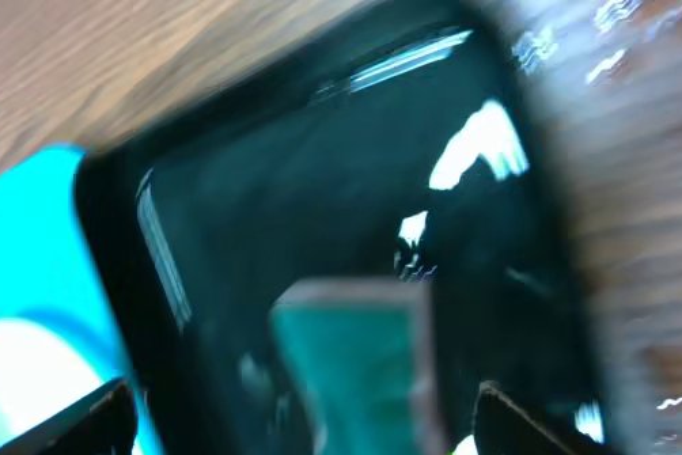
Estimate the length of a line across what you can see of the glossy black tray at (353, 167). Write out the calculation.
True span ≈ 18.9 cm
Opposite edges: (123, 332), (551, 187)
Span in pixels = sqrt((551 - 123)^2 + (332 - 187)^2) = 452 px
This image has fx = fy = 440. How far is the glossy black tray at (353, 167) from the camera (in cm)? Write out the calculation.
Distance = focal length * true span / span in pixels = 440 * 18.9 / 452 = 18.4 cm
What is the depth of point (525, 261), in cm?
15.2
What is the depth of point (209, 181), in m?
0.20
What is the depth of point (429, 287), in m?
0.17
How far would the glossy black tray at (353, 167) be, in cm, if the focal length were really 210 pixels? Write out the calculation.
Distance = focal length * true span / span in pixels = 210 * 18.9 / 452 = 8.8 cm
